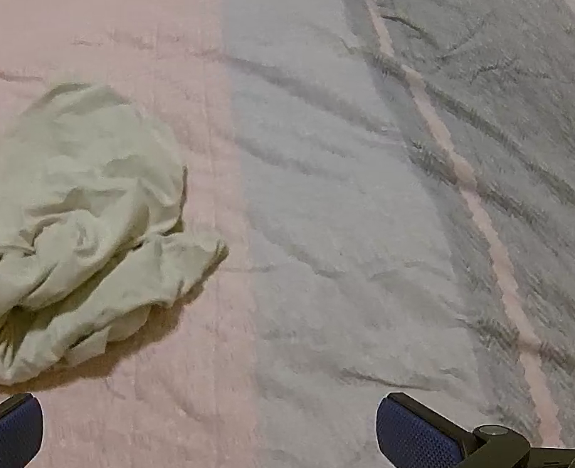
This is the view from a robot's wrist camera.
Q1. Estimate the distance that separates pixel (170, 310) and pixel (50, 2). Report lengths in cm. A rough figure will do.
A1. 71

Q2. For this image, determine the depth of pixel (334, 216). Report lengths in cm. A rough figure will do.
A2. 57

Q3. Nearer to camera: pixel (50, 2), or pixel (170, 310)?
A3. pixel (170, 310)

